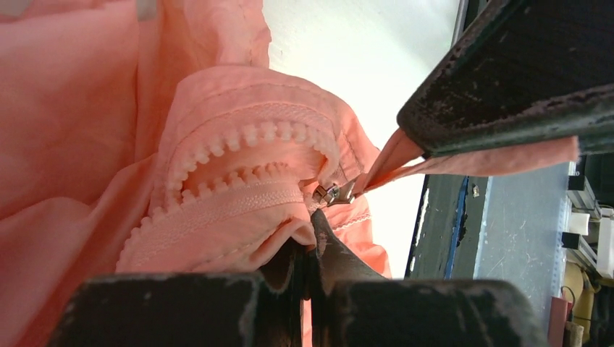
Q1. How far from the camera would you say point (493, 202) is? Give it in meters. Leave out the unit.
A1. 0.342

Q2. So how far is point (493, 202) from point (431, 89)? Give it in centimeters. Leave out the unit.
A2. 33.4

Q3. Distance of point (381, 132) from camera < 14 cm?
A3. no

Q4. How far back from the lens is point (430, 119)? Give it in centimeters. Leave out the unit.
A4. 6.0

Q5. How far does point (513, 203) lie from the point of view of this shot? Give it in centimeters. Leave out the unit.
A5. 38.9

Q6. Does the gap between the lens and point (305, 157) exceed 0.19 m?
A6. no

